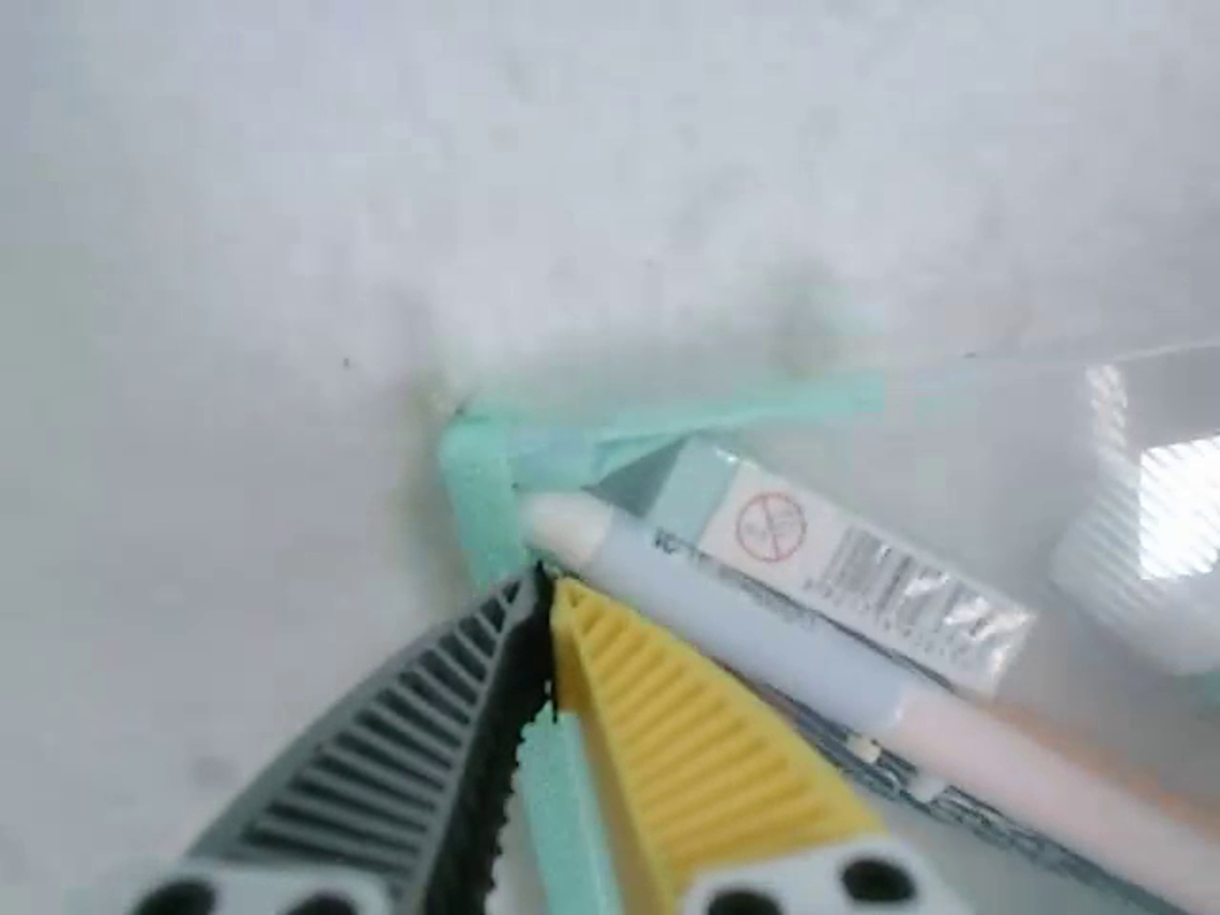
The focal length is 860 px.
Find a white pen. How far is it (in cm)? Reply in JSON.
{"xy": [1064, 799], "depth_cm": 17.0}
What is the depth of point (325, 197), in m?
0.16
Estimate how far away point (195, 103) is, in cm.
15.8
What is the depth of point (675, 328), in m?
0.17
